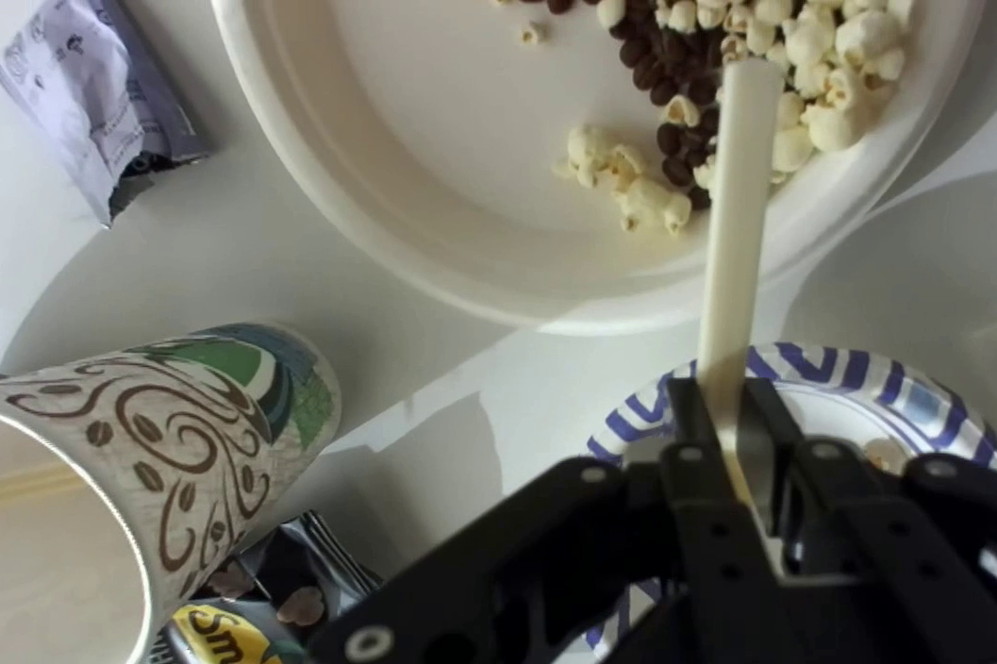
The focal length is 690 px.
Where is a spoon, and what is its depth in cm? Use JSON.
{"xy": [740, 207], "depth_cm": 15.0}
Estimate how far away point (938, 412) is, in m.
0.203
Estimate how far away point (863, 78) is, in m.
0.190
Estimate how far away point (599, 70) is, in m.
0.223
